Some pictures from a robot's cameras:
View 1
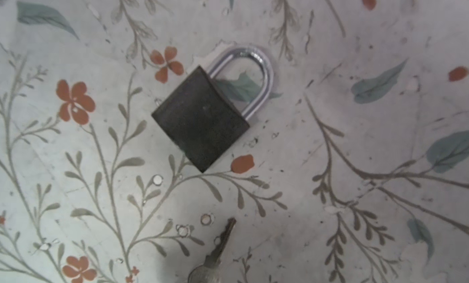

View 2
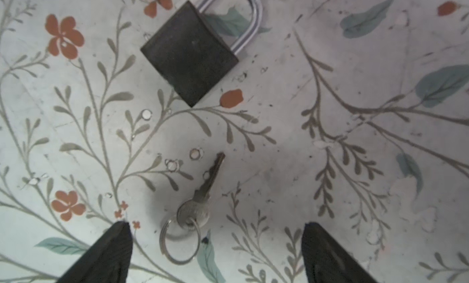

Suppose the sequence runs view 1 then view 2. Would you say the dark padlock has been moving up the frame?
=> yes
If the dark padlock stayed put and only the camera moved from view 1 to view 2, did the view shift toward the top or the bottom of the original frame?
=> the bottom
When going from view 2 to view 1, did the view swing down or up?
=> up
